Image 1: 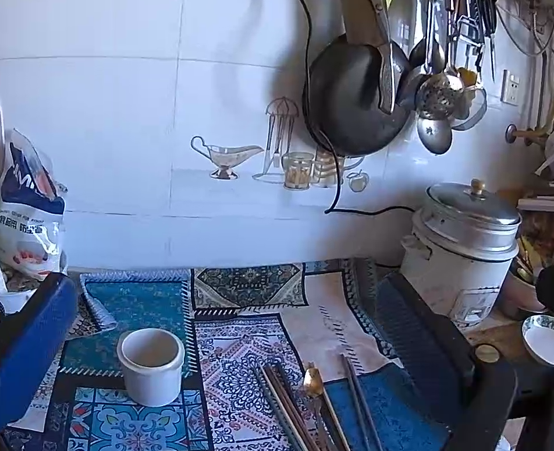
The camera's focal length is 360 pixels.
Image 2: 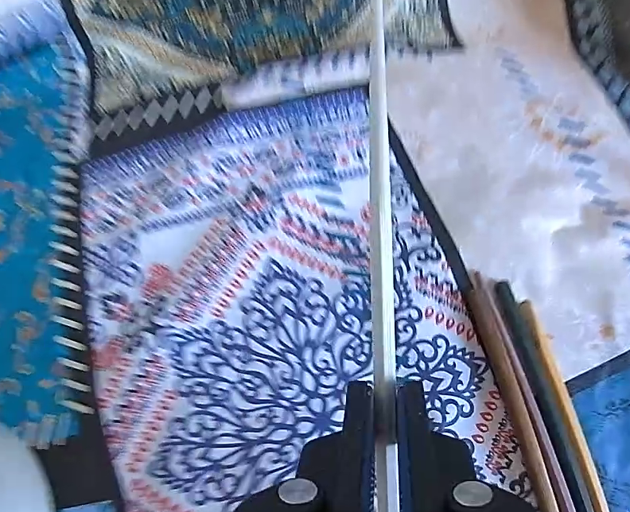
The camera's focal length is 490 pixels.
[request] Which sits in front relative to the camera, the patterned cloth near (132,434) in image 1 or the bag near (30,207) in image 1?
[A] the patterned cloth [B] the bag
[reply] A
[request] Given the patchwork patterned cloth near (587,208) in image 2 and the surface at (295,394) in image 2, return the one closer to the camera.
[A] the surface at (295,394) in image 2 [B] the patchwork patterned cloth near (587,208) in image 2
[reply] A
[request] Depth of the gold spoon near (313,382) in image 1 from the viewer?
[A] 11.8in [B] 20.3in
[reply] B
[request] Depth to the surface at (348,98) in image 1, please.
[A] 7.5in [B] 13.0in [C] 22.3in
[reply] C
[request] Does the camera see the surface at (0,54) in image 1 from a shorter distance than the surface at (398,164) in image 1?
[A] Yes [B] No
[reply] A
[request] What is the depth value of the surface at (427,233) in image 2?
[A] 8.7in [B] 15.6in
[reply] A
